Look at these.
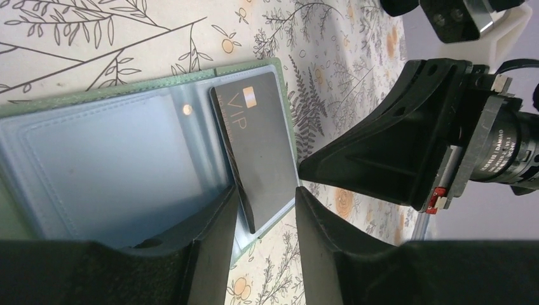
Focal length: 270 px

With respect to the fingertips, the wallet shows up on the left side of the frame.
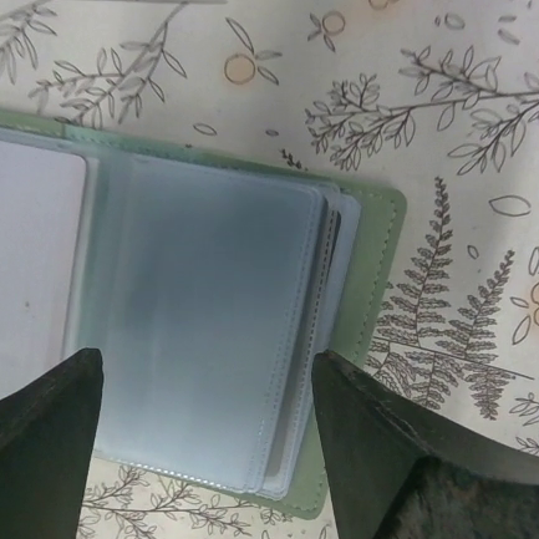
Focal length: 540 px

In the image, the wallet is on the left.
